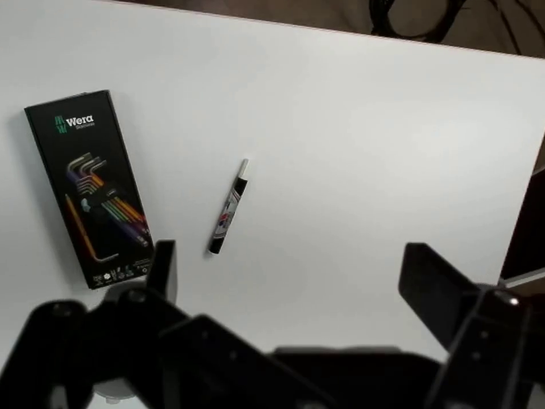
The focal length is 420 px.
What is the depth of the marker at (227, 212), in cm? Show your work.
Real size ≈ 13.6 cm
Opposite edges: (211, 252), (247, 164)
Apparent size = √((247 − 211)² + (252 − 164)²) = 95 px
Distance from the camera = focal length × real size ÷ apparent size = 420 × 13.6 ÷ 95 = 60.1 cm
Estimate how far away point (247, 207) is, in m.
0.603
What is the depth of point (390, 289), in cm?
70.0
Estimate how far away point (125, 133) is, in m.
0.537
